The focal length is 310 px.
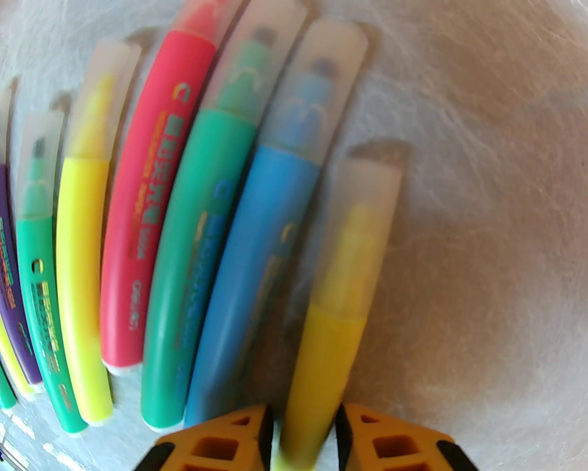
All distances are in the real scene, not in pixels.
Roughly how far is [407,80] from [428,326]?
0.234ft

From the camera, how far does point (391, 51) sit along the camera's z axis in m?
0.069

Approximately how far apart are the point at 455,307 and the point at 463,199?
32 millimetres

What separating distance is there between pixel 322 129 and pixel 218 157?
0.089 ft

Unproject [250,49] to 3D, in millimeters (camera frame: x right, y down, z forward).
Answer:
(-13, -56, 70)

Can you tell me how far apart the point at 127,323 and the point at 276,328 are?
4.4 cm

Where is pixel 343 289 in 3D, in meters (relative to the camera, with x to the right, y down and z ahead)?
(0.011, 0.009, 0.072)

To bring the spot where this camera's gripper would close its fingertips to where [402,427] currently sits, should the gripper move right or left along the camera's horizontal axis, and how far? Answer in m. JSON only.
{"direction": "right", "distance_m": 0.026}

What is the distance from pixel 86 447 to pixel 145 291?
0.121 meters

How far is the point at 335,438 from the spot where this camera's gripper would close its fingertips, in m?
0.021

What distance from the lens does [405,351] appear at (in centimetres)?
8.7

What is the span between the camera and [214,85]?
71mm

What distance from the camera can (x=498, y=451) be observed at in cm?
9.9

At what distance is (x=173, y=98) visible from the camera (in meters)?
0.067

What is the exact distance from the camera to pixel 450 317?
0.276ft

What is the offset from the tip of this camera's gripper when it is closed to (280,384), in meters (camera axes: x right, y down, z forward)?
(-0.007, -0.007, 0.001)

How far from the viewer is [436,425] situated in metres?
0.093

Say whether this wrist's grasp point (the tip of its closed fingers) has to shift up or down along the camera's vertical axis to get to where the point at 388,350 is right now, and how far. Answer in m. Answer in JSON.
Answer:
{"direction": "up", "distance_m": 0.019}

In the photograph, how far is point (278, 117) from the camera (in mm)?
74

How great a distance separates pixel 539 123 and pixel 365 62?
64 mm

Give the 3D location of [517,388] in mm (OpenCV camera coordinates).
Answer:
(91, 56, 90)

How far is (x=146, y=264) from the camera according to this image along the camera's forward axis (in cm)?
7.6
